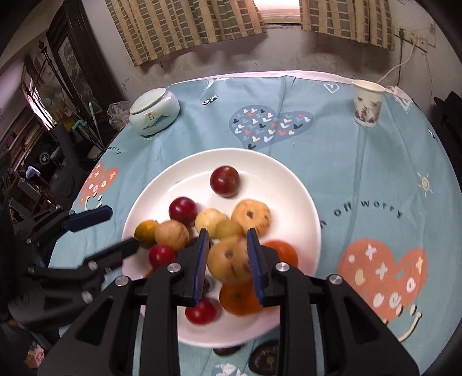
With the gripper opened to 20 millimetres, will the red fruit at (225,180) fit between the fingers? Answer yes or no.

no

